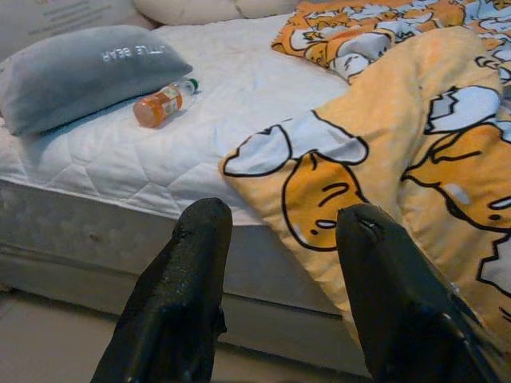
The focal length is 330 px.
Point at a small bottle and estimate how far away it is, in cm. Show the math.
Pixel: (174, 97)
Edge pixels: (160, 90), (174, 112)
Span in pixels = √((174 - 160)² + (112 - 90)²) = 26 px
True span ≈ 4.9 cm
Distance from the camera = focal length × true span / span in pixels = 330 × 4.9 / 26 = 62.2 cm
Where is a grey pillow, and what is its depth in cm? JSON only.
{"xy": [68, 76], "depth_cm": 64.3}
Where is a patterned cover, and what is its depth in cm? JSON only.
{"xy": [413, 144], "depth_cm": 41.7}
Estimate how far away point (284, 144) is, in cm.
48.6
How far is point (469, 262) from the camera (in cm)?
39.0
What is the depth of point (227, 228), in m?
0.10
